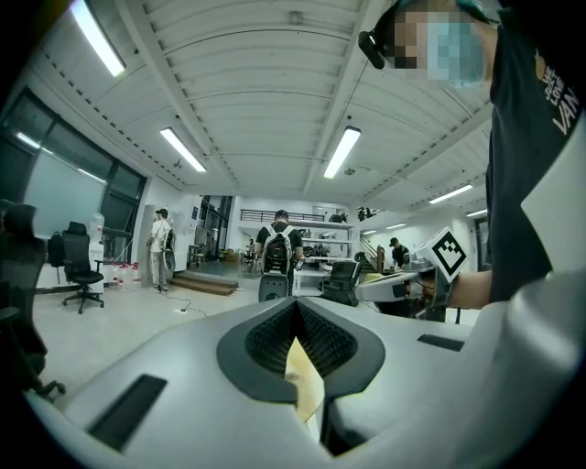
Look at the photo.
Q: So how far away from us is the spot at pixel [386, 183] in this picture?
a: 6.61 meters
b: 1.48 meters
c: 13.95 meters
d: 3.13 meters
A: d: 3.13 meters
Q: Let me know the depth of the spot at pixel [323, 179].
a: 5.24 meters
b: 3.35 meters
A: b: 3.35 meters
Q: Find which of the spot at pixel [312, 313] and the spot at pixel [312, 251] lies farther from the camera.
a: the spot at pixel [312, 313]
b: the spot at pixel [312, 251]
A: b: the spot at pixel [312, 251]
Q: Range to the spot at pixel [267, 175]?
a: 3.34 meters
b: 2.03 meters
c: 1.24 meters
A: a: 3.34 meters
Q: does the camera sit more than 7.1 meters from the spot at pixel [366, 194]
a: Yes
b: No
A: b: No
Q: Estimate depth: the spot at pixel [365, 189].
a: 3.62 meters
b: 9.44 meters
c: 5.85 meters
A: a: 3.62 meters
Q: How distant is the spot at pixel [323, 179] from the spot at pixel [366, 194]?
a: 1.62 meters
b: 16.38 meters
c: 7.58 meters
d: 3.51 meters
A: a: 1.62 meters
